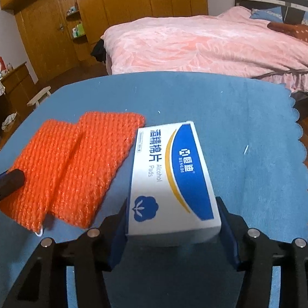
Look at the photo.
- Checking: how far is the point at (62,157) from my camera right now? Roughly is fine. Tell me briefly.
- In camera coordinates, the point at (62,157) has a depth of 7 inches.
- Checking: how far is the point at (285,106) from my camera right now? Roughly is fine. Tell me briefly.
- In camera coordinates, the point at (285,106) has a depth of 8 inches.
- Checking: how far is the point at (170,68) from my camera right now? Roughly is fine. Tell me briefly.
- In camera coordinates, the point at (170,68) has a depth of 17 inches.
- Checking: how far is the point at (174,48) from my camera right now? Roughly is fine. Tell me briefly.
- In camera coordinates, the point at (174,48) has a depth of 18 inches.
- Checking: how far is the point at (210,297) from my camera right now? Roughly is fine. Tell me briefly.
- In camera coordinates, the point at (210,297) has a depth of 3 inches.
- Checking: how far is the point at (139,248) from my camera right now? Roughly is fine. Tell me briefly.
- In camera coordinates, the point at (139,248) has a depth of 5 inches.
